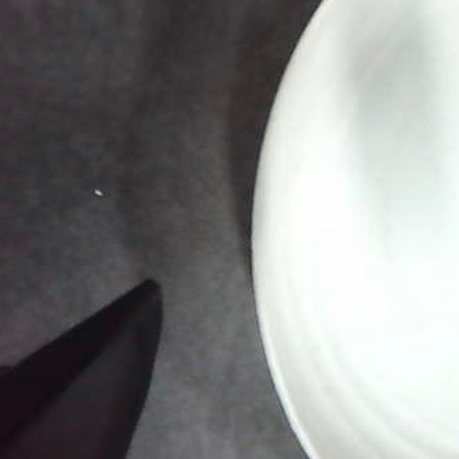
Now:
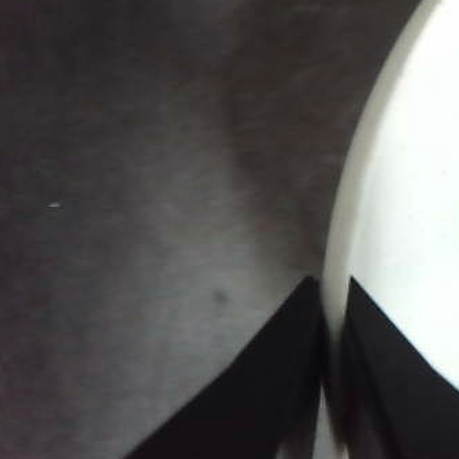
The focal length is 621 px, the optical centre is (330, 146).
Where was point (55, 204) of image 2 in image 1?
[99, 192]
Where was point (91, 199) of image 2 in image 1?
[142, 186]
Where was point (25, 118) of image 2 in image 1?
[63, 81]
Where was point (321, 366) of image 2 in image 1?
on the gripper
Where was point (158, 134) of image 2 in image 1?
[226, 108]
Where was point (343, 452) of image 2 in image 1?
on the gripper
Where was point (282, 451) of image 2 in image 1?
on the gripper
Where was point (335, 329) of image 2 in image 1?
on the gripper
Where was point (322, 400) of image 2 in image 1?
on the gripper
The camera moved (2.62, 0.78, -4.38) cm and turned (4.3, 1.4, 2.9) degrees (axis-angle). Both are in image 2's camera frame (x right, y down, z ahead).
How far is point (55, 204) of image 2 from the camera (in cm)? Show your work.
Same point in image 1: (99, 192)
Lens distortion: small
With the camera's turn undone = (99, 192) rotated by (-4.3, -1.4, -2.9) degrees = (83, 252)
Parallax in y = 252 - 204 = 48 px
Pixels from centre = 252 - 146 = 106 px
Depth = (focal length * move down - pixels from centre * move ahead) / parallax = (621 * 0.78 - 106 * (-4.38)) / 48 = (484.38 - (-464.28)) / 48 = 948.66 / 48 = 19.8 cm
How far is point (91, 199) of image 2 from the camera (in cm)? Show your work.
Same point in image 1: (142, 186)
Lens distortion: small
With the camera's turn undone = (142, 186) rotated by (-4.3, -1.4, -2.9) degrees = (127, 244)
Parallax in y = 244 - 199 = 45 px
Pixels from centre = 244 - 146 = 98 px
Depth = (focal length * move down - pixels from centre * move ahead) / parallax = (621 * 0.78 - 98 * (-4.38)) / 45 = (484.38 - (-429.24)) / 45 = 913.62 / 45 = 20.3 cm
